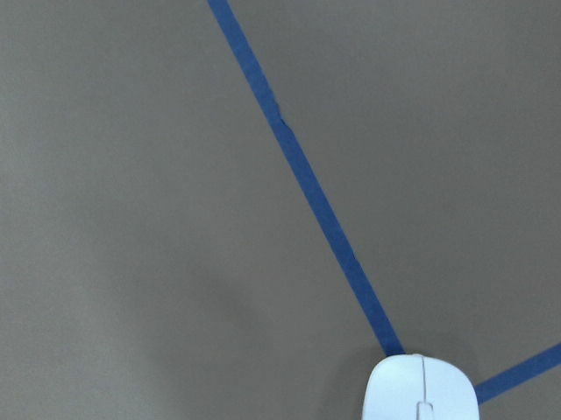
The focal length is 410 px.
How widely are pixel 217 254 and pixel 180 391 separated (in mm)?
78

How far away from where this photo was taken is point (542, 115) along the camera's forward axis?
22.1 cm

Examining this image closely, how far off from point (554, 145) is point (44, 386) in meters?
0.311

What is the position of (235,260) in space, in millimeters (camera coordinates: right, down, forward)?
(-25, 27, 224)

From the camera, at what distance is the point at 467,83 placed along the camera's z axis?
0.223m

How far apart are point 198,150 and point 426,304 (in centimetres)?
15.1

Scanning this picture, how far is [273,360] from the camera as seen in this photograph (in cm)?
22.2

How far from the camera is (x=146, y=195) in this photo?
226 millimetres

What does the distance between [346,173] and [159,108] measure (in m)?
0.110

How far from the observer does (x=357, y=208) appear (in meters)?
0.223

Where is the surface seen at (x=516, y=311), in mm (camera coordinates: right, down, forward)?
(127, 53, 218)

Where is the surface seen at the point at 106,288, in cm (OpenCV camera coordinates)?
(-9.6, 4.3, 22.5)

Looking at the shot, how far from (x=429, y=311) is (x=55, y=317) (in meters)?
0.206

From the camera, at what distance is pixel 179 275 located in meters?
0.225

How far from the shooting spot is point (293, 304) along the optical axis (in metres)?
0.222

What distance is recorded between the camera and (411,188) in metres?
0.222

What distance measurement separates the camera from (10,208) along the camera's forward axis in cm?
22.8

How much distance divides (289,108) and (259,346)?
0.131 metres
